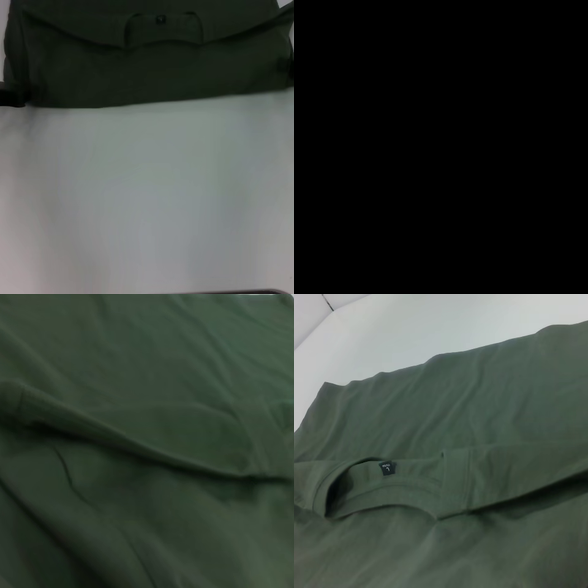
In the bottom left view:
From where this photo was taken, how far away is the wrinkled green fabric at pixel column 132, row 479 (meters)? 0.295 metres
From where this photo was taken, how far away is the spot at pixel column 112, row 329 (meters)? 0.443 metres
From where this photo was taken, how far away is the spot at pixel column 54, row 337 (meters)? 0.397 metres
From where this photo was taken, how far away is the spot at pixel column 113, row 360 (meters)? 0.402 metres
